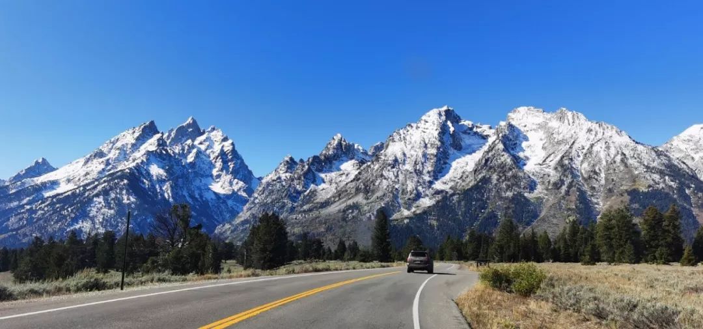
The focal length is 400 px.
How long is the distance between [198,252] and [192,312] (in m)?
53.1

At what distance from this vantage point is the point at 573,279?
21438 mm

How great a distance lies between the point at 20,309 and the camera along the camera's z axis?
10.5m

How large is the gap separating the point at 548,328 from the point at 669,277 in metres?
21.7

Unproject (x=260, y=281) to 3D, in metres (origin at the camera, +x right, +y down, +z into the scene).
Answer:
(-5.03, 6.41, 21.88)

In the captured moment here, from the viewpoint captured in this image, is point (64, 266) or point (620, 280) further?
point (64, 266)

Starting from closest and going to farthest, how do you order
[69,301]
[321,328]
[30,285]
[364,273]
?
[321,328]
[69,301]
[30,285]
[364,273]

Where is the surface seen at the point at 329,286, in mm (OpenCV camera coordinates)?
(-1105, 6021, 19562)

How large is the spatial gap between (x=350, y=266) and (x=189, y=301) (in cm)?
3251

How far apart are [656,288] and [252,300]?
19408 mm

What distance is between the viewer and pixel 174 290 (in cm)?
1568

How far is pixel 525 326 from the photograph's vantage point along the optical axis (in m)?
11.4

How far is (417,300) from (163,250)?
52001 mm

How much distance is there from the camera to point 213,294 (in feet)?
49.0

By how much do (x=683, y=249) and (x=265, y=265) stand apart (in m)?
79.4

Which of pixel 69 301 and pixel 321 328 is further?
pixel 69 301

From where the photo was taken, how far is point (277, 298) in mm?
14461

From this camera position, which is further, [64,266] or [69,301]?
[64,266]

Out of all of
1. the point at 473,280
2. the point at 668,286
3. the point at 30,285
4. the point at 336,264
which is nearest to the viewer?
the point at 30,285

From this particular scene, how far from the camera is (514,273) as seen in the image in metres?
19.4

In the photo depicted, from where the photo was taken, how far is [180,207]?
5669 centimetres

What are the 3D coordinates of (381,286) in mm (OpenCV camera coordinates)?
(1589, 6530, 21328)

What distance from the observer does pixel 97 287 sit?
678 inches
